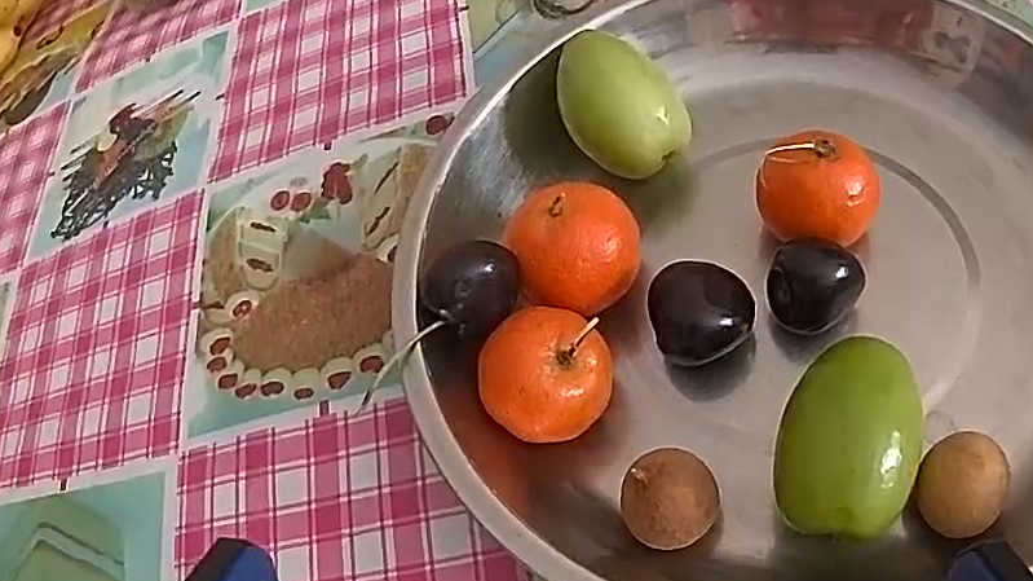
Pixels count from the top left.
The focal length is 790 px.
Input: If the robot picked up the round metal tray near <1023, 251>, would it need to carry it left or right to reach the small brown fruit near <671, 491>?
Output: left
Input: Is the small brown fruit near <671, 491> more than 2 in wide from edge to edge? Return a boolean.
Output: False
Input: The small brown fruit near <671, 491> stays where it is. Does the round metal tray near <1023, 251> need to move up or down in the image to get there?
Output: down
